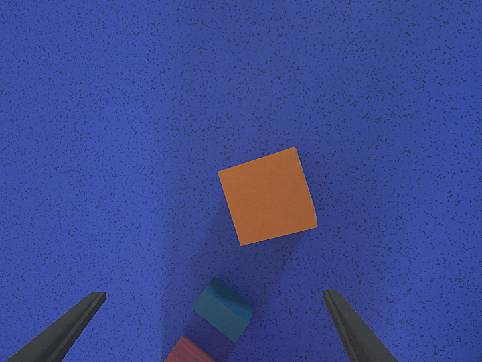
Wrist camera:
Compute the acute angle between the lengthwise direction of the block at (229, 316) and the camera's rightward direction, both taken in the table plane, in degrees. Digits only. 33
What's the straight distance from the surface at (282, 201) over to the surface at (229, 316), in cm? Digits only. 9.0
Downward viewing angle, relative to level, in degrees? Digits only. 76
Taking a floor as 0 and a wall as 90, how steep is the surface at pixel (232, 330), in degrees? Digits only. 0
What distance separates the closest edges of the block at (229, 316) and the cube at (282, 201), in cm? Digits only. 4.9
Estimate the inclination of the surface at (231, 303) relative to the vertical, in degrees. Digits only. 0
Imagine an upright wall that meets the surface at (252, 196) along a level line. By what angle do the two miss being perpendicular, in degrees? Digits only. 0
